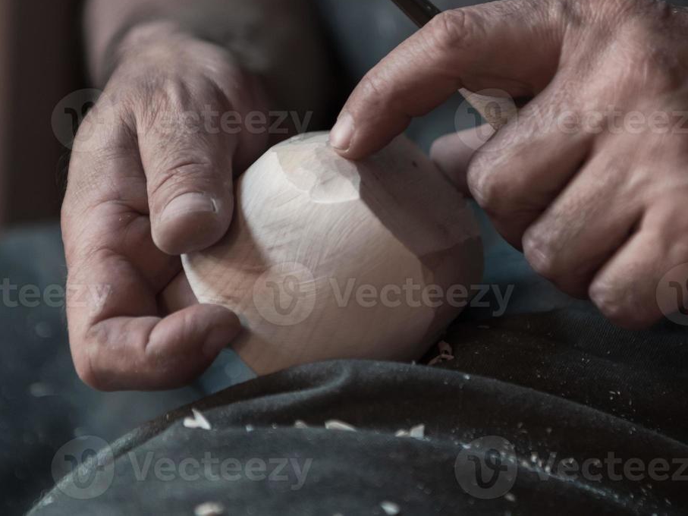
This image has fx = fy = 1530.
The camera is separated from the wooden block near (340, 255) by forty-three centimetres.
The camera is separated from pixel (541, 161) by forty-three centimetres.
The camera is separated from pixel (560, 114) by forty-two centimetres.
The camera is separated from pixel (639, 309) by forty-three centimetres.
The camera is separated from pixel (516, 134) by forty-three centimetres.
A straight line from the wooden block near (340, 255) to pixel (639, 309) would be eight centimetres long.
